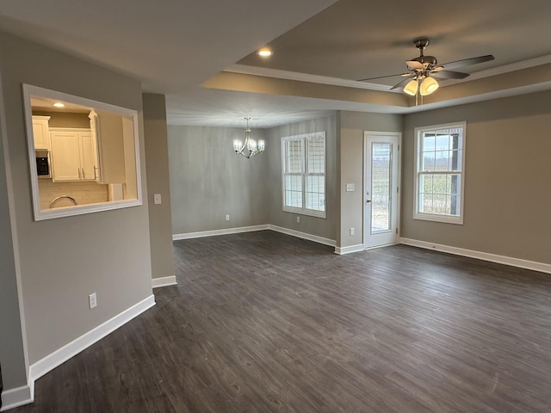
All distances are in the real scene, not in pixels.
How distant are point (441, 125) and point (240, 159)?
439cm

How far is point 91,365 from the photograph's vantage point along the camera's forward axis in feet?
9.09

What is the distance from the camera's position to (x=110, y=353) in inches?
116

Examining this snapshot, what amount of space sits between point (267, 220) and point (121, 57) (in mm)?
6307

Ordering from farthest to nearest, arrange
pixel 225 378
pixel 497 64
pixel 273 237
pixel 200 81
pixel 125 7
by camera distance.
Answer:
pixel 273 237
pixel 497 64
pixel 200 81
pixel 225 378
pixel 125 7

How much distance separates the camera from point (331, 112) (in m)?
6.16

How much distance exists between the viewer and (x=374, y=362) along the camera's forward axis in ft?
8.97

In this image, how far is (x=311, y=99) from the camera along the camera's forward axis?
4969mm

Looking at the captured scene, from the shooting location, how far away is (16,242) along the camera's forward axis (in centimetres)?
234

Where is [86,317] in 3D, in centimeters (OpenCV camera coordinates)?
(-168, 98, 308)

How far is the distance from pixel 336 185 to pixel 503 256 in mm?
2890

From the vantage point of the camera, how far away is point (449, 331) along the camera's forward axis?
3.20 m

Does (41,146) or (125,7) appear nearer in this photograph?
(125,7)

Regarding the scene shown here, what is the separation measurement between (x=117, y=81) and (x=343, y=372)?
3.34 metres

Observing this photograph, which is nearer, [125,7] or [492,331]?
[125,7]

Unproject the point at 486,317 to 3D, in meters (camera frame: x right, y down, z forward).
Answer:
(2.13, 1.11, 3.48)

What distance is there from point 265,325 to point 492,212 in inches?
165

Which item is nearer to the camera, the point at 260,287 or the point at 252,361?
the point at 252,361

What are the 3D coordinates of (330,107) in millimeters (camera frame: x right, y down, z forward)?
(888, -1615, 5617)

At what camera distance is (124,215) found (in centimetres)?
354

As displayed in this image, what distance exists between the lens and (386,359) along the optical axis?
2.78m

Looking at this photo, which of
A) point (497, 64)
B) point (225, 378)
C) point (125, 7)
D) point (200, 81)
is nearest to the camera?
point (125, 7)

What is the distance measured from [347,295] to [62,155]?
4.36 meters
